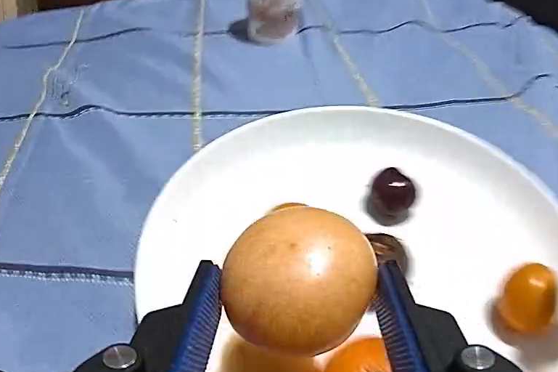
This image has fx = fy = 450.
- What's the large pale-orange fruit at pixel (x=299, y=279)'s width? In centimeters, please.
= 3.9
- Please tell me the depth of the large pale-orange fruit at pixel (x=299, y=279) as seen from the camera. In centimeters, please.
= 10.6
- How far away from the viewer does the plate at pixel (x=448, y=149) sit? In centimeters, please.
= 30.5
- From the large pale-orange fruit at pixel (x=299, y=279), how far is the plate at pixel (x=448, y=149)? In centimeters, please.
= 22.9
